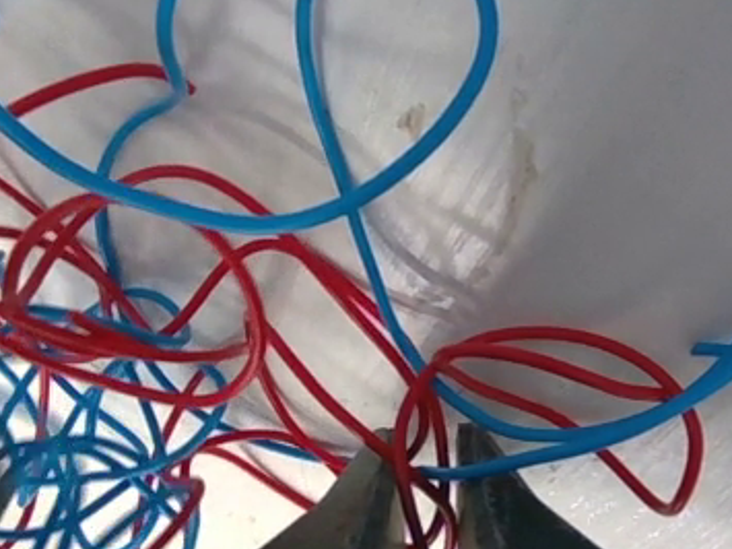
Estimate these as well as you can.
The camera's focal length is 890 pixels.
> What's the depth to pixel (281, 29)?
12.1 cm
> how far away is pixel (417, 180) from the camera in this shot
12.3 cm
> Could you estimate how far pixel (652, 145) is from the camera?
10.4 cm
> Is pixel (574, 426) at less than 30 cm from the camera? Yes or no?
Yes
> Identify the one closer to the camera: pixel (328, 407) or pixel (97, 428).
Pixel (328, 407)
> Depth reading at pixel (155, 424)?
18.0 cm
